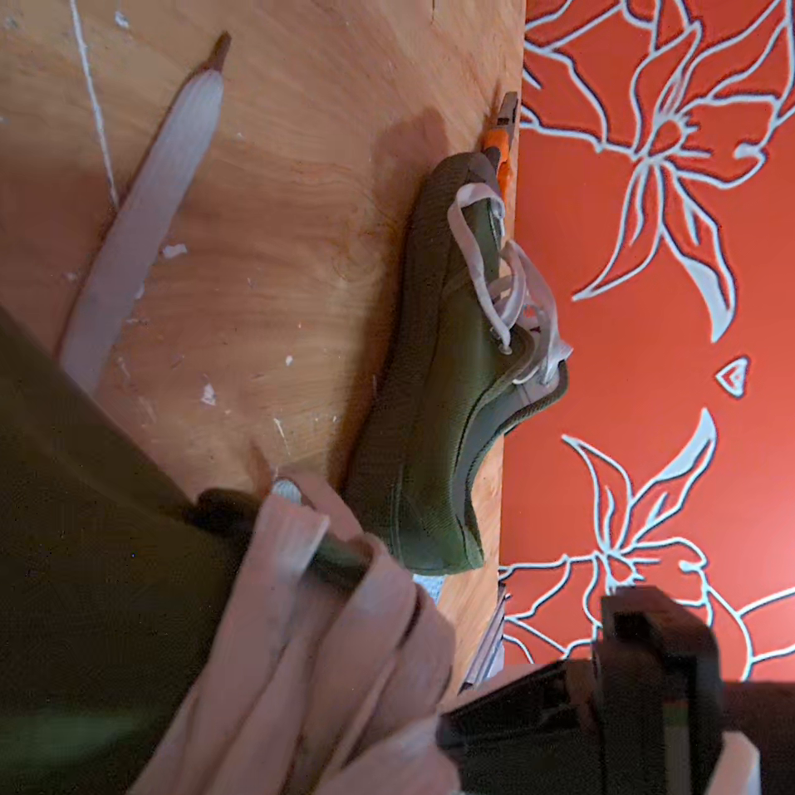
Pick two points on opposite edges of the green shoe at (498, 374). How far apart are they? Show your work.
True size ≈ 10.7 cm
Endpoints: (390, 348), (565, 391)
Apparent size = √((565 - 390)² + (391 - 348)²) = 180 px
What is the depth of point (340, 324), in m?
0.272
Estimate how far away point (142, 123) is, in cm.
15.4
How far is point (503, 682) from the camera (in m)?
0.208
